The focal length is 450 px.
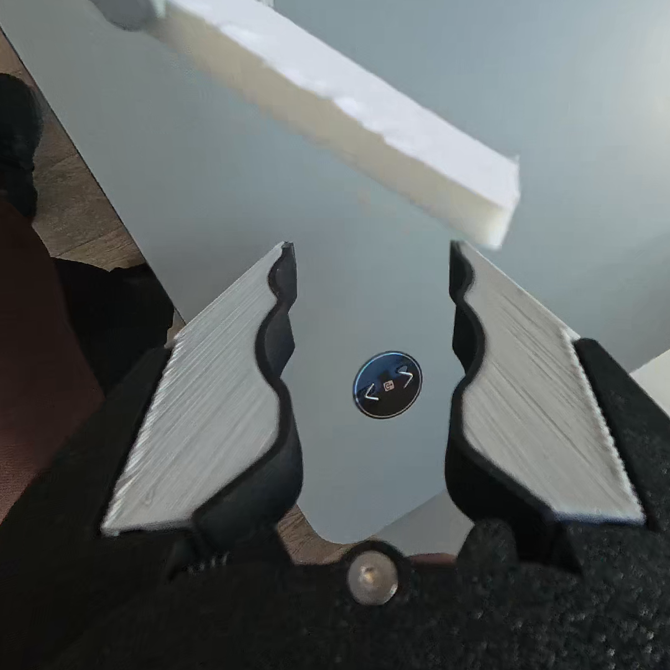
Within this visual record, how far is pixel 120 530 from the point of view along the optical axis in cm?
6.6

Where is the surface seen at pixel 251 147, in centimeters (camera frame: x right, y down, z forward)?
(-3.0, -7.0, 16.0)

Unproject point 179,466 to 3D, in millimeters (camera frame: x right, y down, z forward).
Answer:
(-23, 19, 73)

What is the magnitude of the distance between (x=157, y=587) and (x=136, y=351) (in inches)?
15.59

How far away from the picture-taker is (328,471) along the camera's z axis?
22.0cm

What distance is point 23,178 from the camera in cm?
86.8

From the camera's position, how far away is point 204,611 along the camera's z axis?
53mm

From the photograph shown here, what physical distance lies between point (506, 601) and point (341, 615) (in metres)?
0.018

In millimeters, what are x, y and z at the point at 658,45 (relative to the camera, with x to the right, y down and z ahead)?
(153, -137, 184)

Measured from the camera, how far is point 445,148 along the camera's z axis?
48 millimetres

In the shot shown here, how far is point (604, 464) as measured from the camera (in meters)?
0.068

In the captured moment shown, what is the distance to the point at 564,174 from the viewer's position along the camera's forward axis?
0.643 feet

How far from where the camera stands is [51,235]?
0.978 metres

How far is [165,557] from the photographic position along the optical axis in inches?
2.46
